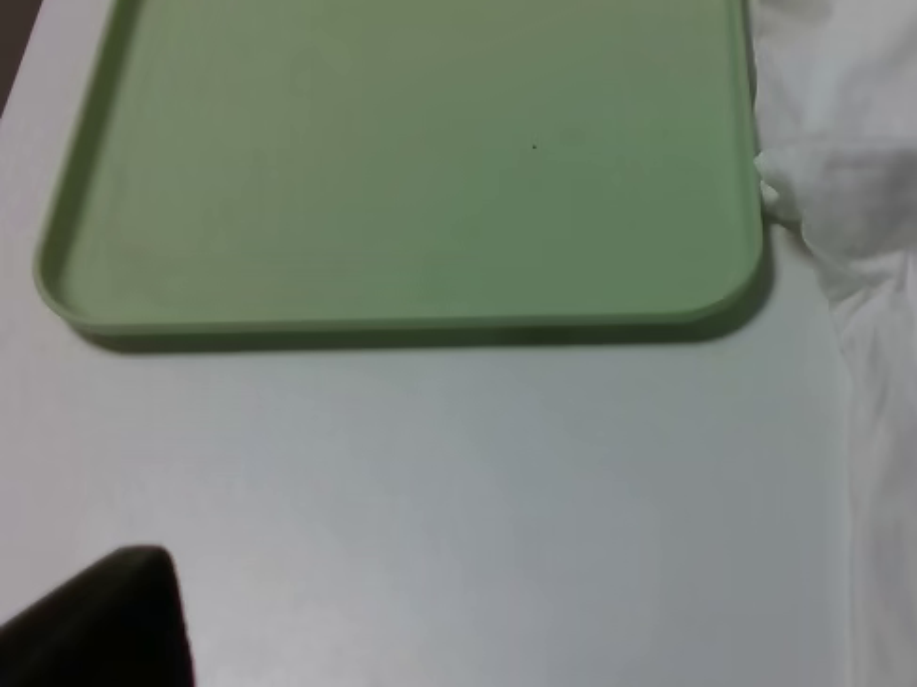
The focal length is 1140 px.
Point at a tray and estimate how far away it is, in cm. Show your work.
Location: (407, 104)
Endpoints: (83, 110), (748, 103)
Size in pixels = √((748 − 83)² + (110 − 103)²) = 665 px
Physical size ≈ 25.8 cm
Distance = focal length × physical size ÷ size in pixels = 1140 × 25.8 ÷ 665 = 44.2 cm
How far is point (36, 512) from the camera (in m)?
0.368
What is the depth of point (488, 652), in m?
0.343
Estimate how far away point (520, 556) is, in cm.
35.7
